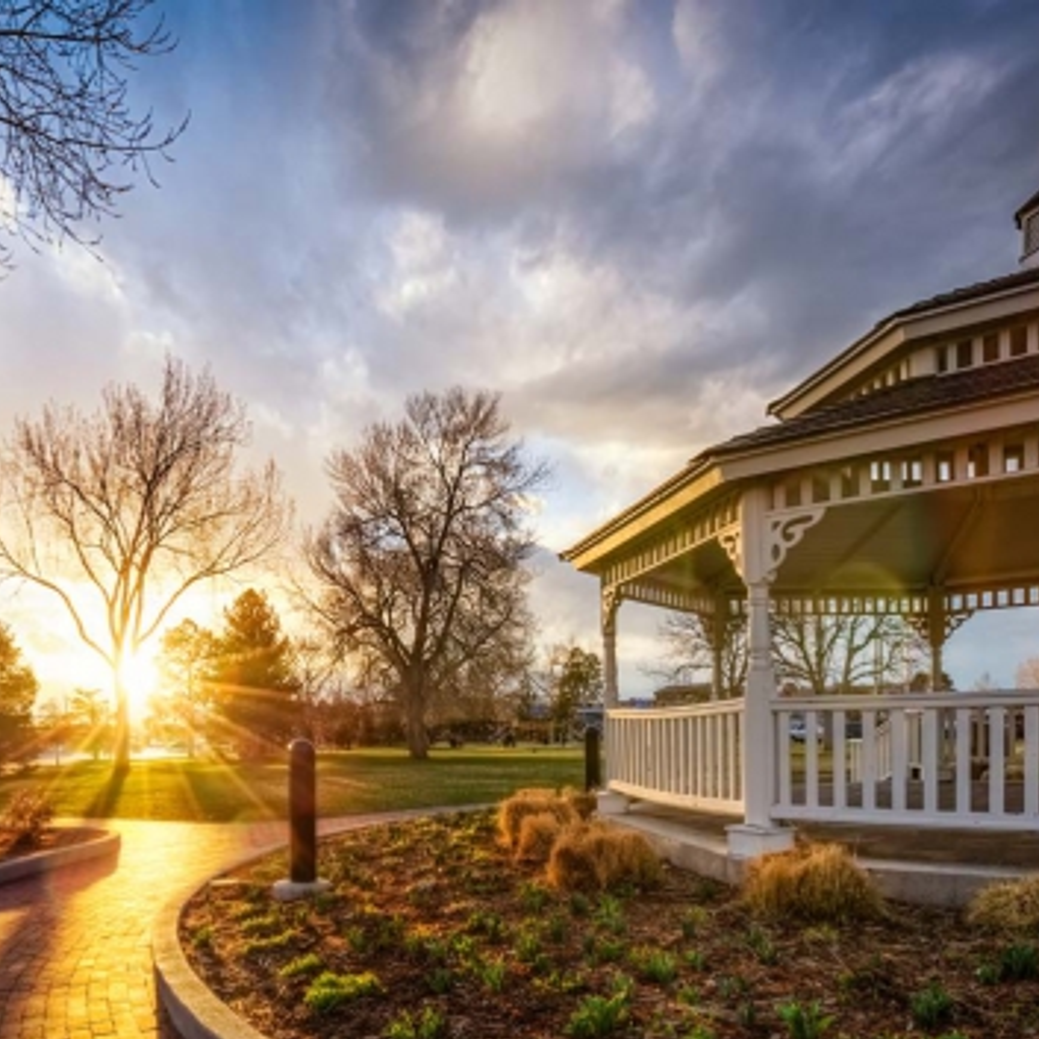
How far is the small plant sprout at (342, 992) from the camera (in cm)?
395.1
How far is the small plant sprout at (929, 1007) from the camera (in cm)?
325.8
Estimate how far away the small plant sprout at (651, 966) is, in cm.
402.5
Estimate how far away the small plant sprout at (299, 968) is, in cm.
440.6
